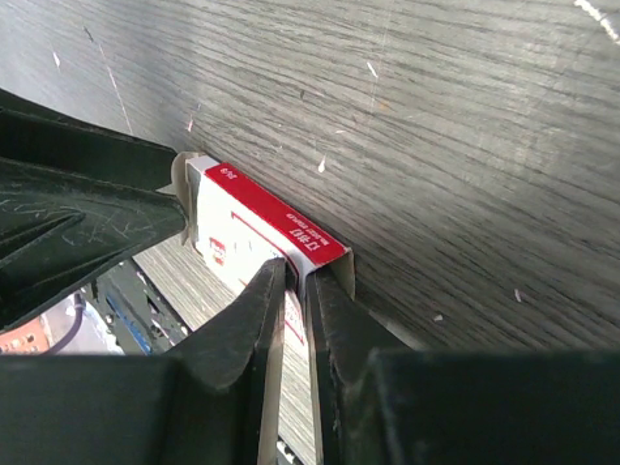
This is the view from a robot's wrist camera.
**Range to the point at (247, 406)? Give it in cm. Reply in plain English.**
Its depth is about 6.5 centimeters.

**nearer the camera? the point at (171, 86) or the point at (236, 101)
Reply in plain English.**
The closer one is the point at (236, 101).

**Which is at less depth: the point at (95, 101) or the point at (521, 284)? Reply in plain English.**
Going with the point at (521, 284).

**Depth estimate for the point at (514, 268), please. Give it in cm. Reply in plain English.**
About 10.0 centimeters.

